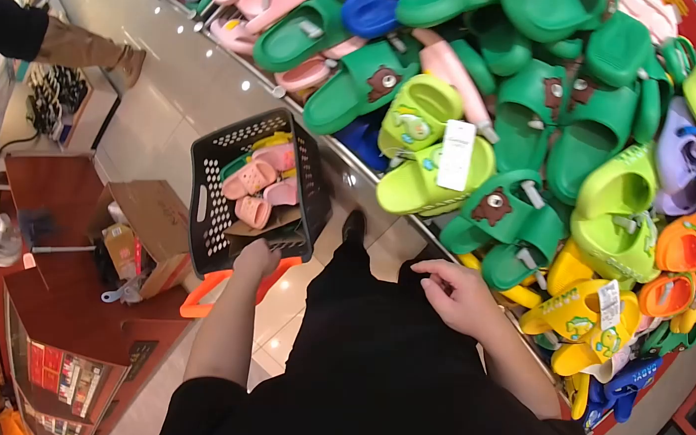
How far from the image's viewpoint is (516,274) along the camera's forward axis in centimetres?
44.1

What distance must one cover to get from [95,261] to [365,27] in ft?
4.652

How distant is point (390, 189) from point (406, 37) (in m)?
0.259

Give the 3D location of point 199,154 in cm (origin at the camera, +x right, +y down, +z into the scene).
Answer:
(-51.1, -22.3, 94.9)

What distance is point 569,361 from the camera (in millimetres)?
427

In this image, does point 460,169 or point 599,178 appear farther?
point 460,169

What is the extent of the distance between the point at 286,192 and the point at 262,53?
2.172ft

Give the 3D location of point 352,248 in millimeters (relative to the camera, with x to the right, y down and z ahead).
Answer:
(17, 124, 1230)

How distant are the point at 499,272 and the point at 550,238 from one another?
10.2 cm

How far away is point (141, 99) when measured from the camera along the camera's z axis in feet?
5.280

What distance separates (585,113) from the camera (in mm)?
281

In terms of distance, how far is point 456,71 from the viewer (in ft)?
1.213

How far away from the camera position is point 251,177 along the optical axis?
39.31 inches

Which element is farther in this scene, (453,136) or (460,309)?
(453,136)

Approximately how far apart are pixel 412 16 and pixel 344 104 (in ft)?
0.605

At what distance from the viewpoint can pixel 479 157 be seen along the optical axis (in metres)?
0.416

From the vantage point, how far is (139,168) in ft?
5.657

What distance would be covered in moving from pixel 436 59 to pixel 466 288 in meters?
0.310

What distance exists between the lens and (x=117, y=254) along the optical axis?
1.123m

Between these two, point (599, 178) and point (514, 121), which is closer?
point (599, 178)

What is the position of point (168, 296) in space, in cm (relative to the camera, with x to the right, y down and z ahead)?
(-107.2, 46.0, 154.6)
